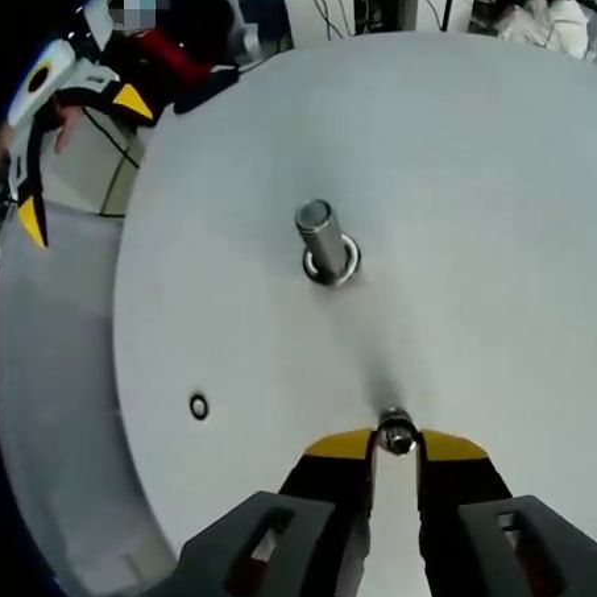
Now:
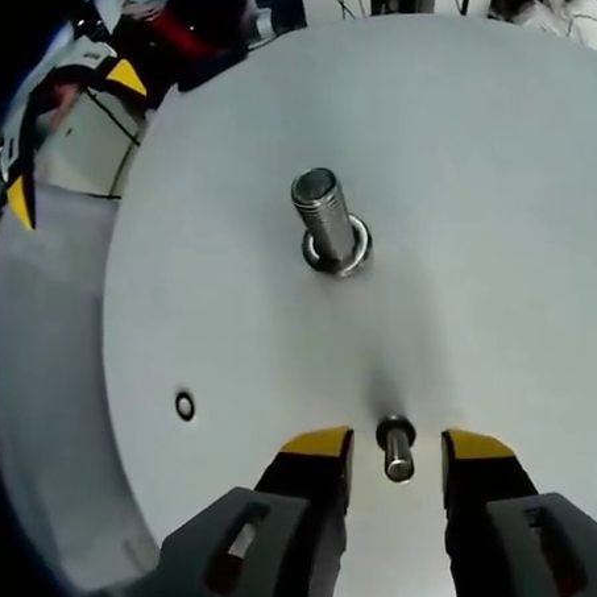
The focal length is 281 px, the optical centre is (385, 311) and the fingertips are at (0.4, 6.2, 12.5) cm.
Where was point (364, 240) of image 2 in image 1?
[355, 255]
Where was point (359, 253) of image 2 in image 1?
[351, 266]
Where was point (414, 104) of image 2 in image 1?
[396, 126]
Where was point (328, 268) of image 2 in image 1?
[325, 280]
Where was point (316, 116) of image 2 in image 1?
[307, 140]
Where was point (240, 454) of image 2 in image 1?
[253, 448]
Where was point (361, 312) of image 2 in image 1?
[354, 320]
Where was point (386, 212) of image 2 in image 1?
[373, 229]
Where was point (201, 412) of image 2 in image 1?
[214, 412]
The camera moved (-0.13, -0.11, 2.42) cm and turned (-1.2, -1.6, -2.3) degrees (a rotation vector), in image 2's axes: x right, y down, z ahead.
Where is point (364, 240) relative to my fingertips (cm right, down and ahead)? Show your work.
Same point in image 1: (355, 255)
Lens distortion: small
Without the rotation = (355, 255) rotated by (1.2, 1.6, 2.3) degrees = (365, 248)
Parallax in y = 248 - 240 = 8 px, too small to triangulate
Estimated depth ≈ 14.2 cm
Right of the camera = (x - centre x) * depth / focal length = (364 - 385) * 14.2 / 281 = -1.1 cm
Down from the camera = (y - centre y) * depth / focal length = (240 - 311) * 14.2 / 281 = -3.6 cm
Offset = (right, down, depth) - fingertips = (-1.1, -3.6, 14.2) - (0.4, 6.2, 12.5) = (-1.5, -9.8, 1.7) cm
Would the fingertips close on that exact spot? no
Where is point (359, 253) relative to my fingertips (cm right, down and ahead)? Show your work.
Same point in image 1: (351, 266)
Lens distortion: small
Without the rotation = (351, 266) rotated by (1.2, 1.6, 2.3) degrees = (361, 259)
Parallax in y = 259 - 253 = 6 px, too small to triangulate
Estimated depth ≈ 14.0 cm
Right of the camera = (x - centre x) * depth / focal length = (359 - 385) * 14.0 / 281 = -1.3 cm
Down from the camera = (y - centre y) * depth / focal length = (253 - 311) * 14.0 / 281 = -2.9 cm
Offset = (right, down, depth) - fingertips = (-1.3, -2.9, 14.0) - (0.4, 6.2, 12.5) = (-1.7, -9.1, 1.5) cm
Would the fingertips close on that exact spot? no
